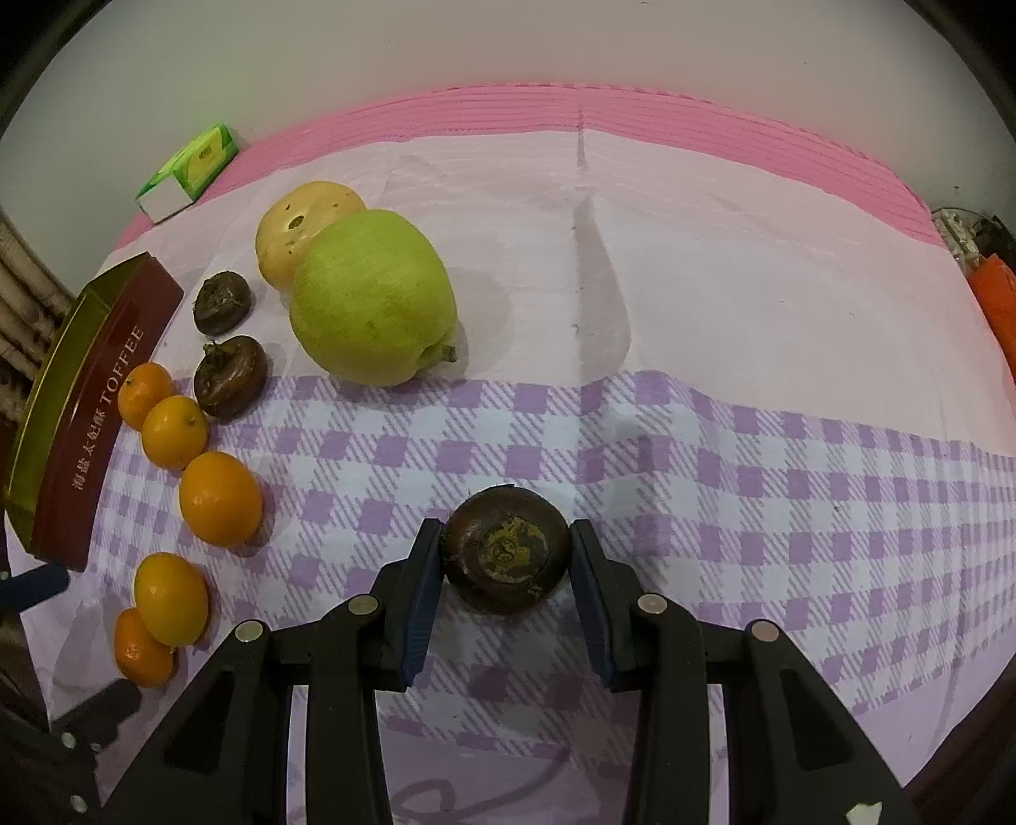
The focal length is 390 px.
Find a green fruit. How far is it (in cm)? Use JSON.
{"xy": [372, 302], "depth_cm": 11.1}
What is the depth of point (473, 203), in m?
0.21
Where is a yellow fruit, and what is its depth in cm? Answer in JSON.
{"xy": [174, 431], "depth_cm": 13.2}
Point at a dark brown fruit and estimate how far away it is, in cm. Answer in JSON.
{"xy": [506, 545], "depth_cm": 10.4}
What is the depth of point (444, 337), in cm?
13.4
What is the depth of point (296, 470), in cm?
14.7
